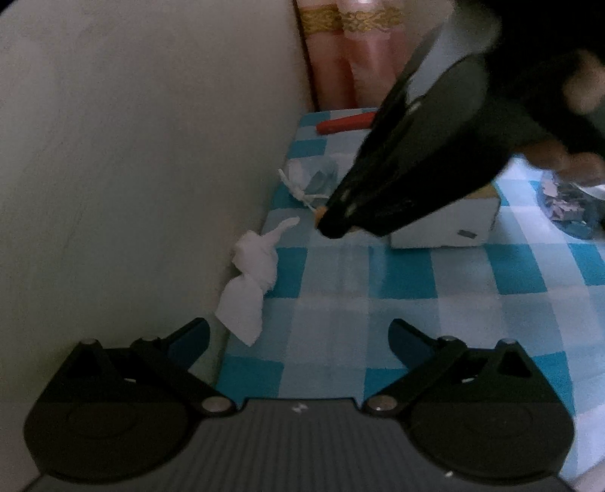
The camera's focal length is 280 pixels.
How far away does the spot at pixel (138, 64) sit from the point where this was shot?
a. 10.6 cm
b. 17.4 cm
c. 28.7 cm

a. 10.6 cm

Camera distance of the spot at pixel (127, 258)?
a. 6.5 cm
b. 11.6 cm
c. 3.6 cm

b. 11.6 cm

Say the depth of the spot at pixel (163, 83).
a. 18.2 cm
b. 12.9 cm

b. 12.9 cm

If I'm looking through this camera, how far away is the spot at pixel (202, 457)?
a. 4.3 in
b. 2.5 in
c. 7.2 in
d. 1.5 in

d. 1.5 in

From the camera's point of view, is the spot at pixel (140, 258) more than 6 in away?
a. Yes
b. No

b. No

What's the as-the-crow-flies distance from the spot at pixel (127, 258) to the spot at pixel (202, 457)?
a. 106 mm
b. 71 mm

a. 106 mm

